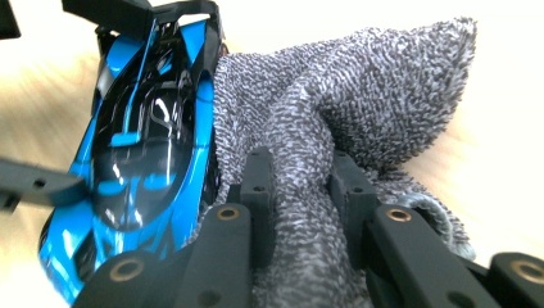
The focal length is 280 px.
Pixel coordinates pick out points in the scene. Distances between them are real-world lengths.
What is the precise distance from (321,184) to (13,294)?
5.49 inches

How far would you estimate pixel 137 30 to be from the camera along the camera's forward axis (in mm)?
138

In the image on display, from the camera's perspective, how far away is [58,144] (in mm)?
155

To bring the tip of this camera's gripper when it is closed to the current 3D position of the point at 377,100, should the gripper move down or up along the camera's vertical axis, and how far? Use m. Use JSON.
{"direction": "up", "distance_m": 0.022}

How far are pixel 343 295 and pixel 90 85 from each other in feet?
0.622

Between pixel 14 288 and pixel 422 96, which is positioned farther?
pixel 14 288

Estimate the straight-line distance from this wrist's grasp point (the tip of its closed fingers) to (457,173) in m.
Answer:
0.069

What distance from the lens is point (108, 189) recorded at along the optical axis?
104 mm

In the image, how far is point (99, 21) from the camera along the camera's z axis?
13.3cm

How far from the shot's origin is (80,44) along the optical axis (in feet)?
0.655

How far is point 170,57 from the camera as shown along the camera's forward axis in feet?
0.430

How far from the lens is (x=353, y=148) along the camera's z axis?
88 mm

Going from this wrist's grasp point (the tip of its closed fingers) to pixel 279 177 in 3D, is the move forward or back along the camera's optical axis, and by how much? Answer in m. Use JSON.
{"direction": "back", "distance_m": 0.039}

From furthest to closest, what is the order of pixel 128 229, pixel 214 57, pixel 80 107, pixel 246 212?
pixel 80 107 → pixel 214 57 → pixel 128 229 → pixel 246 212

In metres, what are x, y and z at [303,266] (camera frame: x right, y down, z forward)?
(0.007, 0.024, 0.060)

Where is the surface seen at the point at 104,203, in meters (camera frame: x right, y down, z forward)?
(-0.062, 0.019, 0.103)

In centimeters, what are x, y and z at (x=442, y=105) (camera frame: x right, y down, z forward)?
(5.0, -1.4, 8.1)

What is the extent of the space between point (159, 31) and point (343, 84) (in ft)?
0.356

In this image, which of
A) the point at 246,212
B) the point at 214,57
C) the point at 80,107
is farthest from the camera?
the point at 80,107

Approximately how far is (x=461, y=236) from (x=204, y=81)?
114mm

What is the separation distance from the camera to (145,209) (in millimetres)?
101

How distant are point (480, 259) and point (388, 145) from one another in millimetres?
55

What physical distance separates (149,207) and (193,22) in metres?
0.097

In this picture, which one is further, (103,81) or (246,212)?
(103,81)

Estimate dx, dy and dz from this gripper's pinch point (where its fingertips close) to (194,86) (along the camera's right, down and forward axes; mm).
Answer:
(-43, -36, 10)

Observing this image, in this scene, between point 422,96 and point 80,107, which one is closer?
point 422,96

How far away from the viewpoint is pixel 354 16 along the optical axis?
17.1 centimetres
